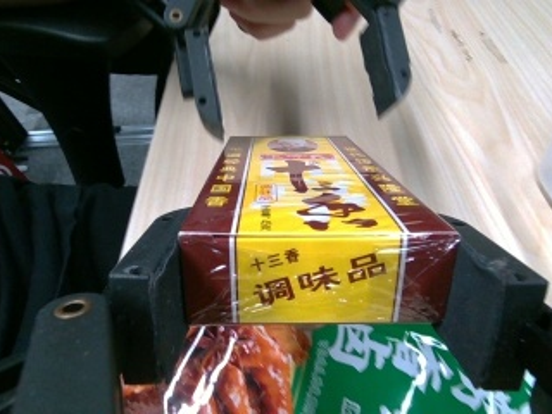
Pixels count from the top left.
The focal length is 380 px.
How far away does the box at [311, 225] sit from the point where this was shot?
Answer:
The camera is 7.9 cm from the box at [311, 225].
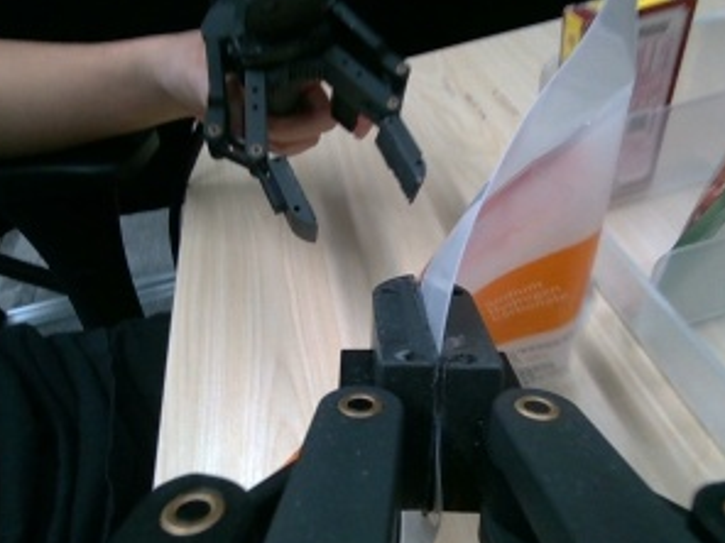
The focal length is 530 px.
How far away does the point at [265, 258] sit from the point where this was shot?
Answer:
The camera is 37.5 cm from the point at [265, 258].
